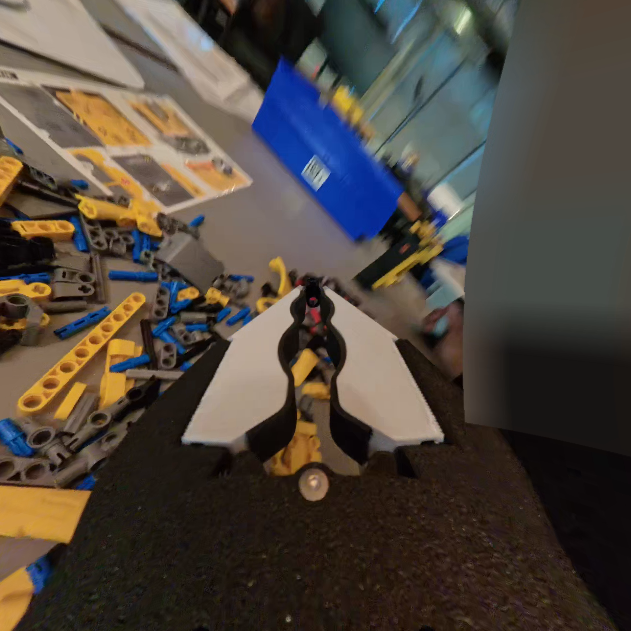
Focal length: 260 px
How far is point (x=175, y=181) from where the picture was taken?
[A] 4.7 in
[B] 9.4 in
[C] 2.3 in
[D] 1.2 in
[B] 9.4 in
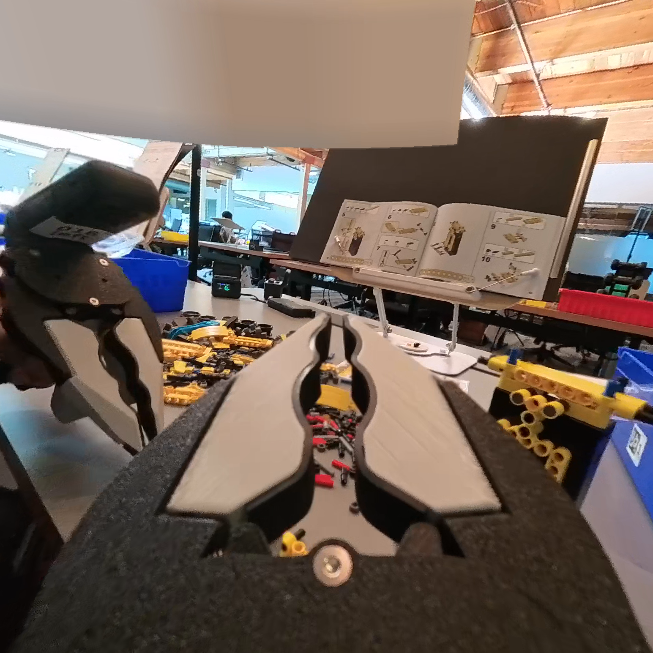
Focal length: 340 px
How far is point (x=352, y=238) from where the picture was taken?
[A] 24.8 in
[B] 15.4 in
[A] 24.8 in
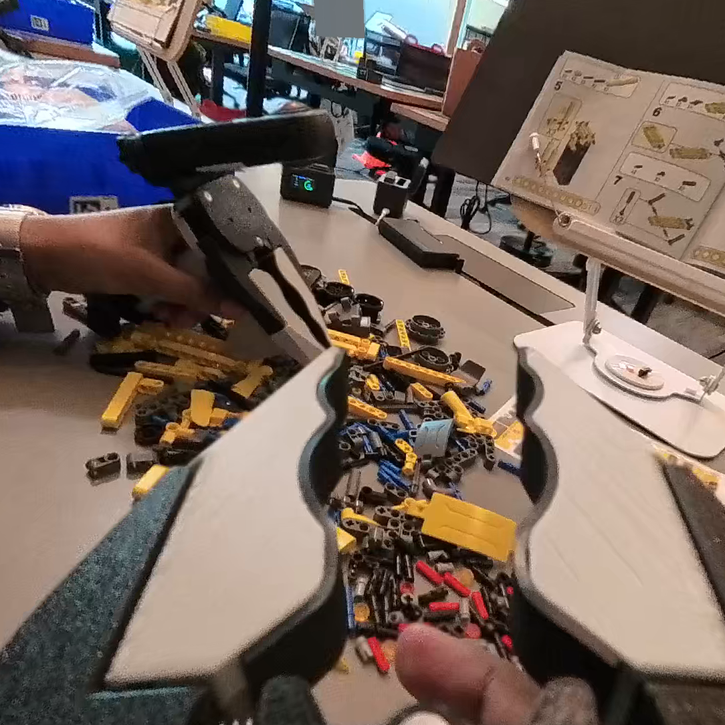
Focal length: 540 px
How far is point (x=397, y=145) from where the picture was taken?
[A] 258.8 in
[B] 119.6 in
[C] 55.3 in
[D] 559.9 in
[B] 119.6 in
